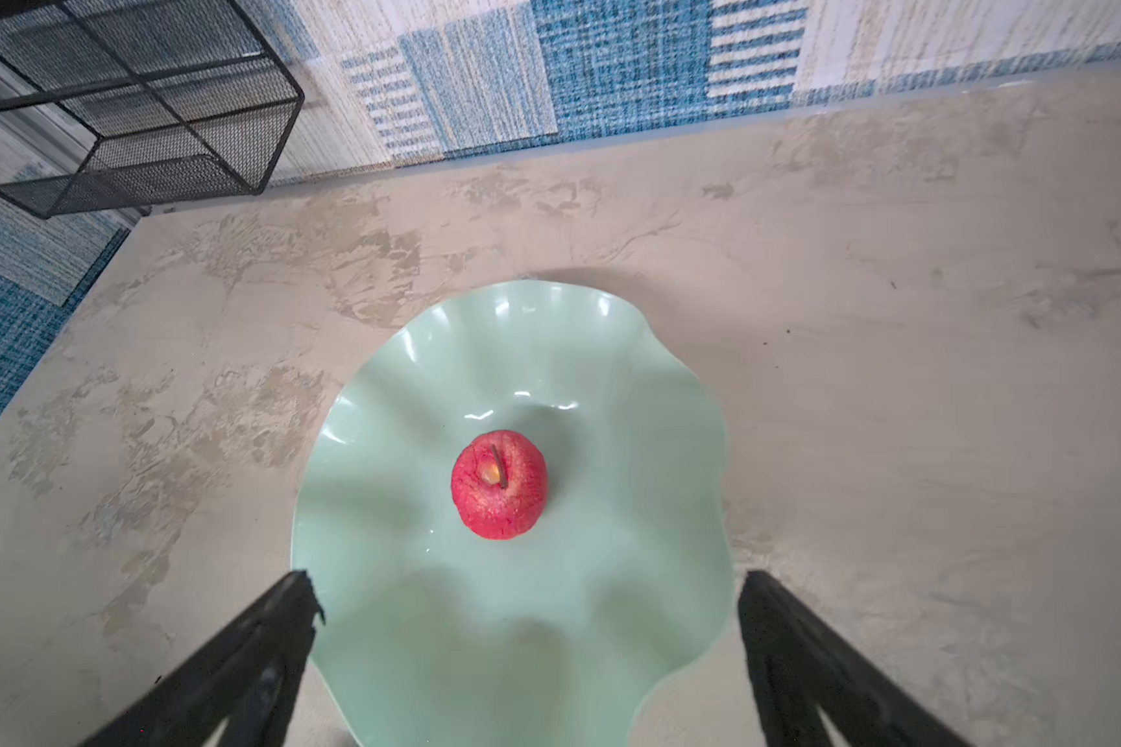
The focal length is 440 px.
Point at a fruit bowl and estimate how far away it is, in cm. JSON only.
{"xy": [514, 642], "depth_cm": 22.8}
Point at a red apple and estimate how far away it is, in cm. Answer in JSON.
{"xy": [501, 467], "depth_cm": 23.6}
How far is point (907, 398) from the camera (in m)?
0.24
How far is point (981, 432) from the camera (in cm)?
22.4
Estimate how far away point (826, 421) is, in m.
0.24
